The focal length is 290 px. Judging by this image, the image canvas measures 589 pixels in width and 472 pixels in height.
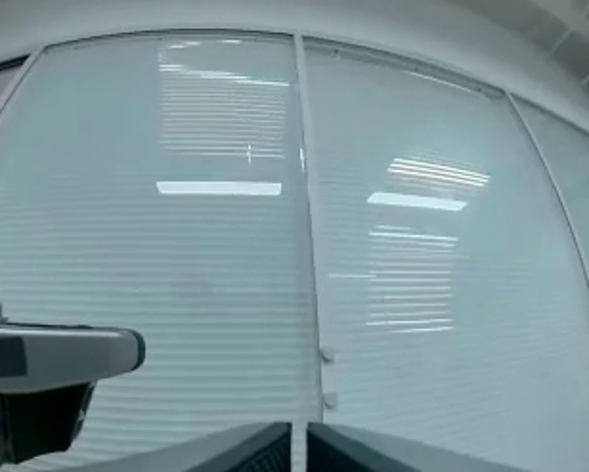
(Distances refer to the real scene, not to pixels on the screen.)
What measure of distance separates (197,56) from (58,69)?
1.728ft

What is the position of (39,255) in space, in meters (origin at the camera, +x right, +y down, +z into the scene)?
(-0.603, 0.024, 0.554)

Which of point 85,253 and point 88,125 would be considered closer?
point 85,253

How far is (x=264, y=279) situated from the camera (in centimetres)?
61.5

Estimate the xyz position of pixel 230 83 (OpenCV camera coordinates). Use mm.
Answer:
(-198, -485, 867)

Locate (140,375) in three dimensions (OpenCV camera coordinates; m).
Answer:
(-0.309, 0.268, 0.488)

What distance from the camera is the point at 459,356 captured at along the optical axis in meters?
0.61

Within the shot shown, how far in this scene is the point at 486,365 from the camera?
602mm

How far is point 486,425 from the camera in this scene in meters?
0.54

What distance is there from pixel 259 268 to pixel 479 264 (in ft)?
1.98

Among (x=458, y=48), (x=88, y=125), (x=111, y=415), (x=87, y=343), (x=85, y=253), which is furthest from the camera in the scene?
(x=458, y=48)

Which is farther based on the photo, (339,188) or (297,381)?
(339,188)

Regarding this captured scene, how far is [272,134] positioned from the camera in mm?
793

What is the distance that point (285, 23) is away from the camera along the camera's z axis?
3.487 feet

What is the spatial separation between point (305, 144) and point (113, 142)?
1.711ft

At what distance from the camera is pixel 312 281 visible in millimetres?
626

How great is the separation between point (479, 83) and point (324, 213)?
1.10 meters

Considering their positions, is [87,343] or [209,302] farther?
[209,302]

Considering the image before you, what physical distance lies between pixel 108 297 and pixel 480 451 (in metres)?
0.94

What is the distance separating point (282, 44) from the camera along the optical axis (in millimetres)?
1001

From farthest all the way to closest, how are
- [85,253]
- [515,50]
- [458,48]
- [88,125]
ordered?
[515,50]
[458,48]
[88,125]
[85,253]

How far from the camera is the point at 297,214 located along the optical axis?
694 mm

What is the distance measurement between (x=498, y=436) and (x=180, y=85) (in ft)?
4.37
